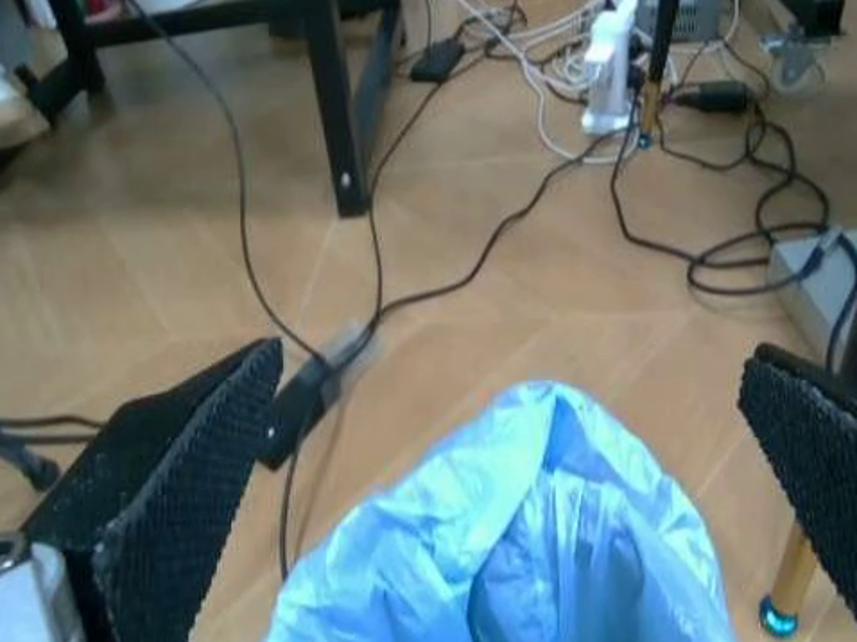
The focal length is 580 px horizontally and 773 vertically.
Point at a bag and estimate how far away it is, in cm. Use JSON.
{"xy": [528, 592], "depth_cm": 34.1}
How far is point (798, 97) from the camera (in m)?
1.174
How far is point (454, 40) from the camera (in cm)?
158.0
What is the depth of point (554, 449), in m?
0.365
